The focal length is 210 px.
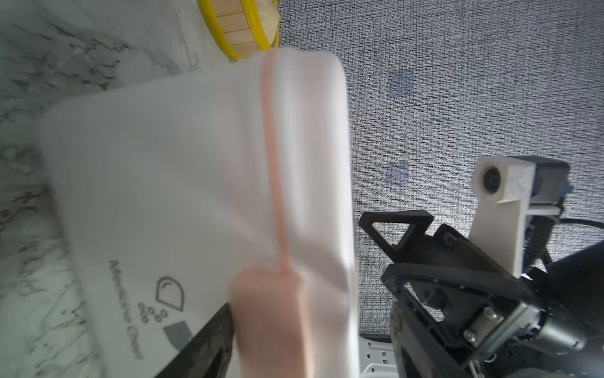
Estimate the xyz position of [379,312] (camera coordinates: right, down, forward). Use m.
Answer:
(0.223, 0.350, 0.660)

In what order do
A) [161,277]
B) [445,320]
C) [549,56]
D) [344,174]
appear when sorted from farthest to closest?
1. [549,56]
2. [445,320]
3. [161,277]
4. [344,174]

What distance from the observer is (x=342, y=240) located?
0.282ft

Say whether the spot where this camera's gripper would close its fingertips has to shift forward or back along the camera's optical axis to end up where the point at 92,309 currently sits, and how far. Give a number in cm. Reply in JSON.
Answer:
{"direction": "forward", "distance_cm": 2.0}

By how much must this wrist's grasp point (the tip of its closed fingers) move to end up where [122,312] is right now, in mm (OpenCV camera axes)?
(-99, 9, 16)

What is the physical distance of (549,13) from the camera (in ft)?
1.70

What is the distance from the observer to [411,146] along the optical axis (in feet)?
1.94

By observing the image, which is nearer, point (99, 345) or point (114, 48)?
point (99, 345)

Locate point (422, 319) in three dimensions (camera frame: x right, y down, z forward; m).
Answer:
(0.079, 0.083, 0.147)

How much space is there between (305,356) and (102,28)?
0.705 feet

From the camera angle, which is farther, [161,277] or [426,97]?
[426,97]

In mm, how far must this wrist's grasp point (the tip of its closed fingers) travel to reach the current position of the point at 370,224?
141

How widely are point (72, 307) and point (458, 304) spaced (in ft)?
0.73

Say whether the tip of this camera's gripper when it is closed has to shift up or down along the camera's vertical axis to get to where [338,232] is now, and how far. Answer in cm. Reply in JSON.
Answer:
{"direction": "up", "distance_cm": 3.5}

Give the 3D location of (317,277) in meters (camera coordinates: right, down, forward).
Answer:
(0.004, 0.033, 0.088)

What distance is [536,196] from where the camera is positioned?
0.437 feet

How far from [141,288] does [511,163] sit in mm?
223

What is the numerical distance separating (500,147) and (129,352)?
791 mm

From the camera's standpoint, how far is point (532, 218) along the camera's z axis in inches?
5.56

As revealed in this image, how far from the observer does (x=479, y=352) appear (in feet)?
0.42

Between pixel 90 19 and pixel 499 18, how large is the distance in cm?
79.8

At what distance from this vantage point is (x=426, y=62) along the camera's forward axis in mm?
560

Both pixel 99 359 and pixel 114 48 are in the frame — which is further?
pixel 114 48

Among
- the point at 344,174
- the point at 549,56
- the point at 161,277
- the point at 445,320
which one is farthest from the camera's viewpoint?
the point at 549,56

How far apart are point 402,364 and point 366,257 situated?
0.58 metres

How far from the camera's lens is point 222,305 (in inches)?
3.87

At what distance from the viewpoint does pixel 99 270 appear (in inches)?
4.30
